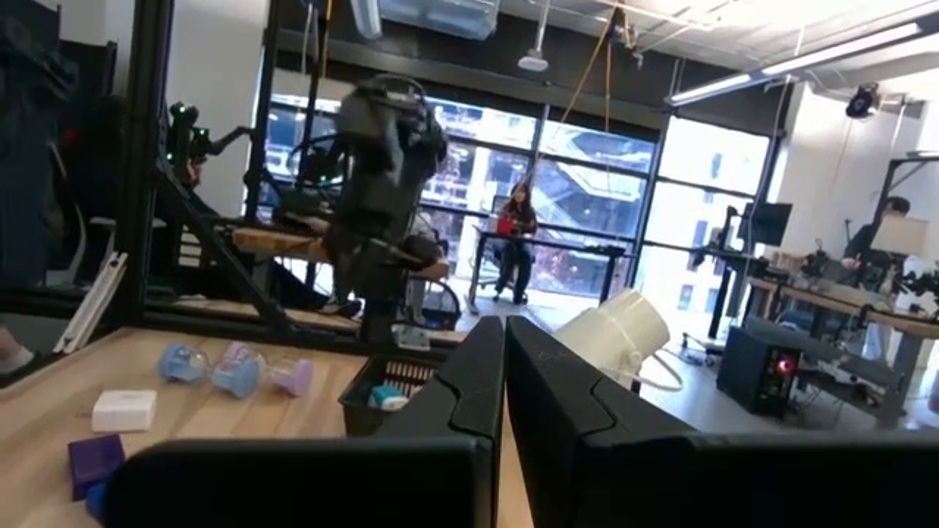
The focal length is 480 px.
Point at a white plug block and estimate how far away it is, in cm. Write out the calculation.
Position in the image: (125, 408)
Edges: (124, 390), (124, 431)
Apparent span = 431 - 390 = 41 px
Physical span ≈ 3.9 cm
Depth = focal length × physical span / apparent span = 480 × 3.9 / 41 = 45.7 cm
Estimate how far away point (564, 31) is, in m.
4.36
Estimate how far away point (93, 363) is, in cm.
55.7
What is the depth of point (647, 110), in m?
4.53
